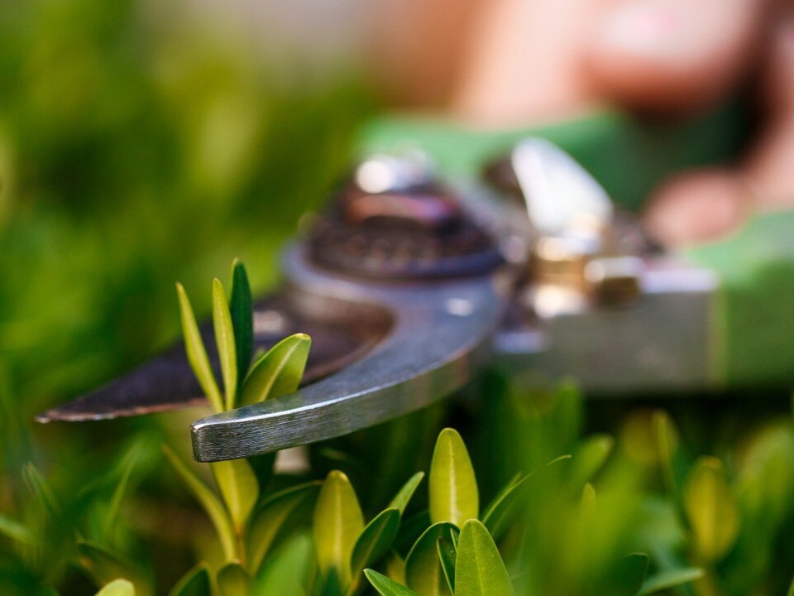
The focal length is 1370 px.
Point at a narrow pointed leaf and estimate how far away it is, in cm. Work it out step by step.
Location: (224, 342)
Edges: (216, 279), (232, 408)
Span in pixels = √((232 - 216)² + (408 - 279)²) = 130 px
Actual span ≈ 1.6 cm
Distance from the camera = focal length · actual span / span in pixels = 1370 · 1.6 / 130 = 16.9 cm
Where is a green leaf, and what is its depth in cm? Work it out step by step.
Location: (242, 320)
Edges: (239, 261), (241, 391)
Span in pixels = √((241 - 239)² + (391 - 261)²) = 130 px
Actual span ≈ 1.6 cm
Distance from the camera = focal length · actual span / span in pixels = 1370 · 1.6 / 130 = 16.9 cm
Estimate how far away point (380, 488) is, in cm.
18.9
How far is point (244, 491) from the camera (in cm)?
17.3
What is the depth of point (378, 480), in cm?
18.9
